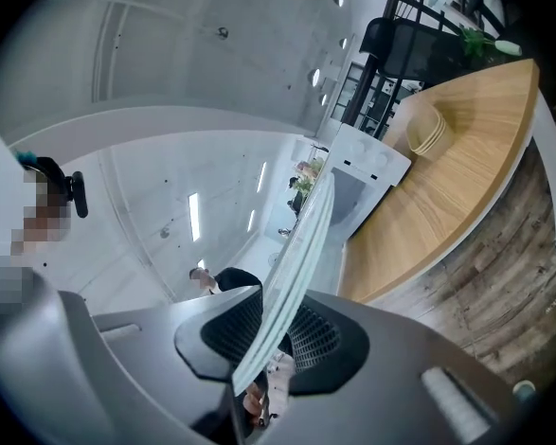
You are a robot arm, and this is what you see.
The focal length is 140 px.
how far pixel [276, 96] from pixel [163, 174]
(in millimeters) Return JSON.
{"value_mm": 3067}
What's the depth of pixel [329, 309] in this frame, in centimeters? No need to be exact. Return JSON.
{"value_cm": 7}
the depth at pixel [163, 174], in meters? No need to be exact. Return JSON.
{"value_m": 2.18}
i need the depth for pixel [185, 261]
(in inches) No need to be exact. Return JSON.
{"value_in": 145}
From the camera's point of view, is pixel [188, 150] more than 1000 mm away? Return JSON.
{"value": true}
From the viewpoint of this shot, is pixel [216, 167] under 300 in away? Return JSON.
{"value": true}
